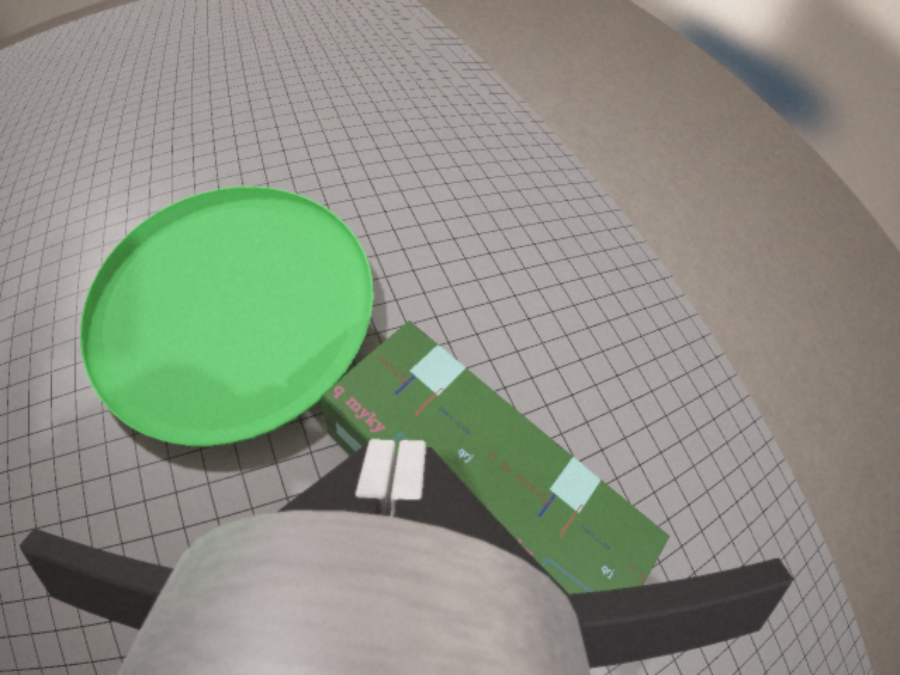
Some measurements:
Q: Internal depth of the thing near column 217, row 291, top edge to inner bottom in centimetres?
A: 0.8 cm
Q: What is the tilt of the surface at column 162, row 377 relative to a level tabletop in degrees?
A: 0 degrees
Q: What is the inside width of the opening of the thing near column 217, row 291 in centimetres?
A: 13.5 cm
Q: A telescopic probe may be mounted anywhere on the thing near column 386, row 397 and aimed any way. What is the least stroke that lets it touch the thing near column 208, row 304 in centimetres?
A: 0.9 cm
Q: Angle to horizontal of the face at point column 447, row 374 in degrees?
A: 0 degrees
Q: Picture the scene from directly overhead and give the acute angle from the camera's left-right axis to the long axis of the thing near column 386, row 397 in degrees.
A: 40 degrees
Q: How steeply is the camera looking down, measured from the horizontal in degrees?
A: 57 degrees
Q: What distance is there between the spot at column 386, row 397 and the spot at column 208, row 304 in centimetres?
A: 10.2 cm
